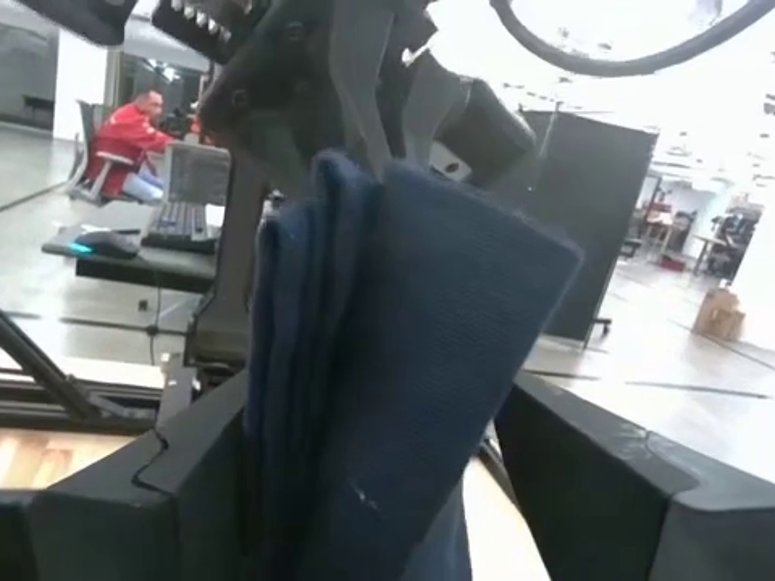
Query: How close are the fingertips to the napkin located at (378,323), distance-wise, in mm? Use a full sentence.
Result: The gap between the jaw tips and the napkin located at (378,323) is about 34 millimeters.
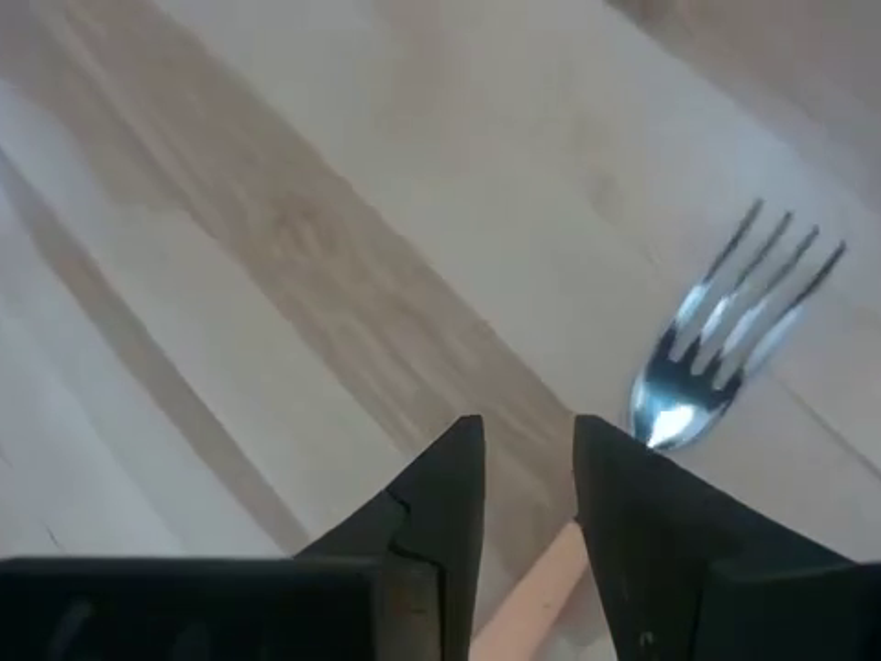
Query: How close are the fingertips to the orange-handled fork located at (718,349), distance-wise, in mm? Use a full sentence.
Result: The gap between the jaw tips and the orange-handled fork located at (718,349) is about 70 millimeters.
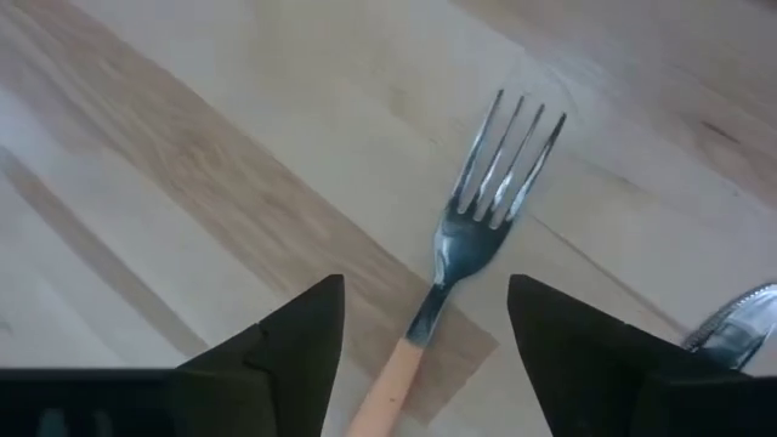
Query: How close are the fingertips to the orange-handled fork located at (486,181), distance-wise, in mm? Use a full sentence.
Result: The gap between the jaw tips and the orange-handled fork located at (486,181) is about 50 millimeters.
